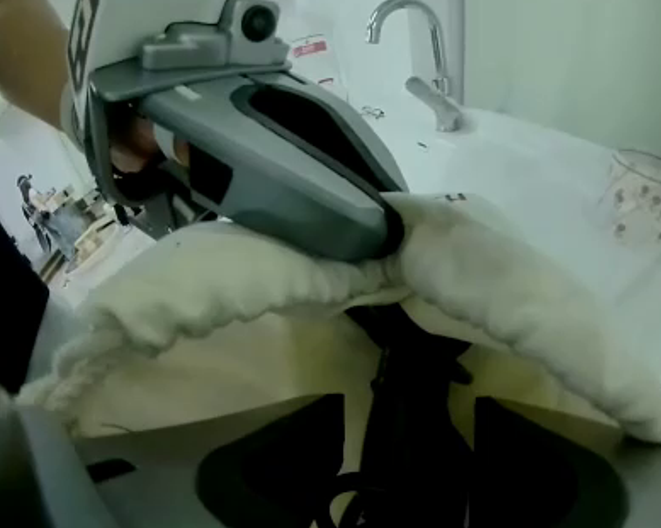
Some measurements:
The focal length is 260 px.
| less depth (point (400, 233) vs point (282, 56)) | point (400, 233) |
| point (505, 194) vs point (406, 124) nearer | point (505, 194) |
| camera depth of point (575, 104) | 29.6 centimeters |
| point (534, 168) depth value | 27.6 centimeters |
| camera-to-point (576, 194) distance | 21.2 centimeters |
